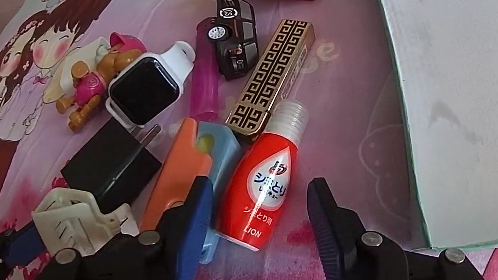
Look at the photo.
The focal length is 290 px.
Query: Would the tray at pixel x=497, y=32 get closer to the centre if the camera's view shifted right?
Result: Yes.
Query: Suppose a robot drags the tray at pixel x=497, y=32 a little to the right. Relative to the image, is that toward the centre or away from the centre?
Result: Away from the centre.
